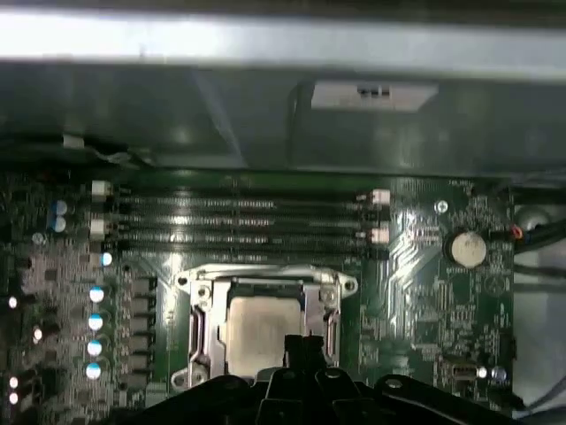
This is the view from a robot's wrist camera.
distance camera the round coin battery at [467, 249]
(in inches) ~7.7 in.
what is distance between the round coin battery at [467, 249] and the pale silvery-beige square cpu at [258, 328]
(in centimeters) ~12.4 cm.
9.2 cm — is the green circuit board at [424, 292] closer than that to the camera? No.
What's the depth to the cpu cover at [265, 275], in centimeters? ~19.5 cm.
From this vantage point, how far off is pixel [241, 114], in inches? ~4.3 in.
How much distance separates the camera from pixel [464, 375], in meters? ~0.187 m.
